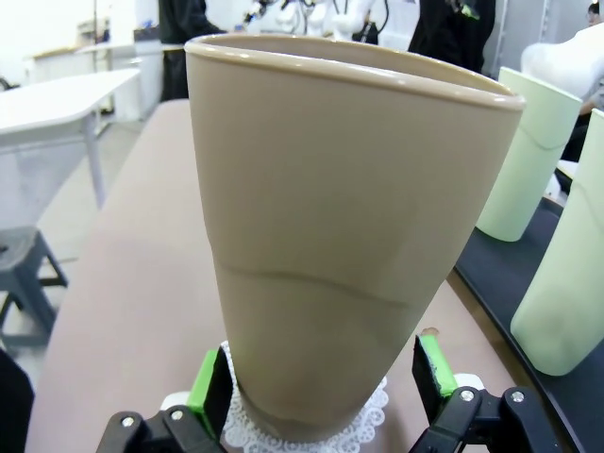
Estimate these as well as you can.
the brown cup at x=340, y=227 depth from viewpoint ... 6.3 centimeters
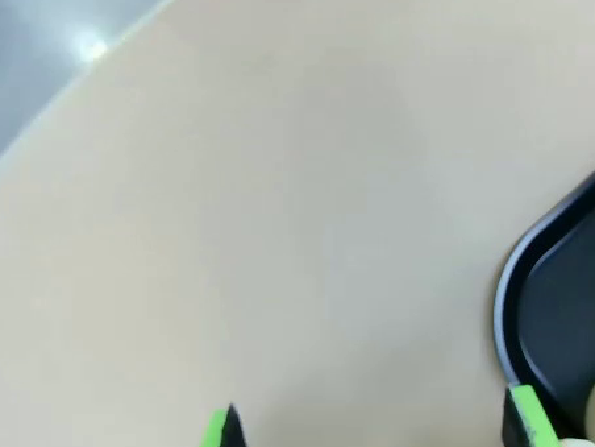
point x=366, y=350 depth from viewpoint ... 23.6 centimeters
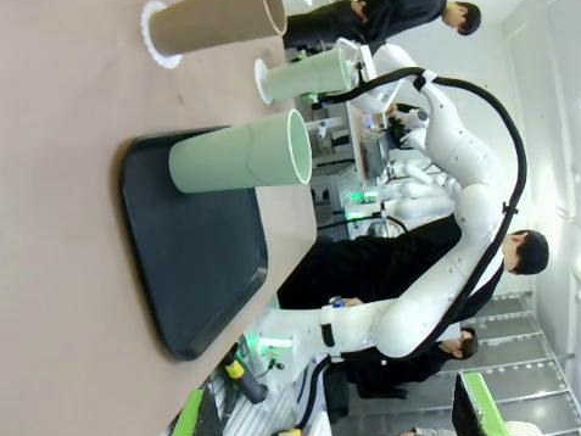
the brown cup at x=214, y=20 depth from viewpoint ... 47.9 centimeters
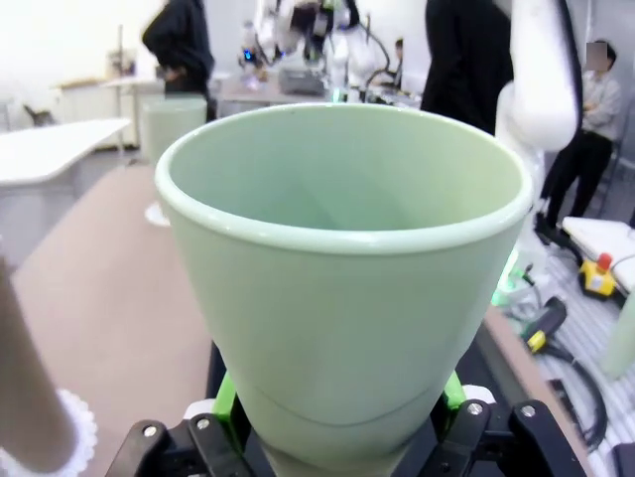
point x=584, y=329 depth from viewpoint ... 56.2 centimeters
